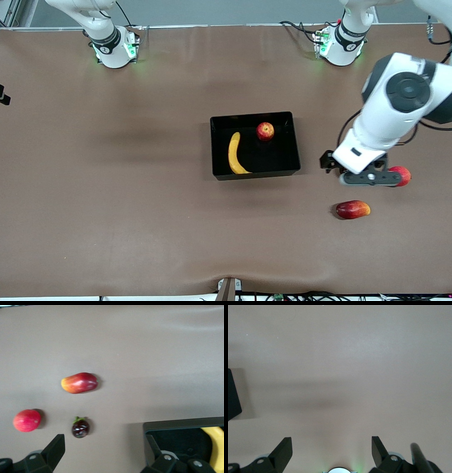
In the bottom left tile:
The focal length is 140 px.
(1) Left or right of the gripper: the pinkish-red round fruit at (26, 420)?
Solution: Left
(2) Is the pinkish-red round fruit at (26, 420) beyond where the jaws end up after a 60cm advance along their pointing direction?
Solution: Nope
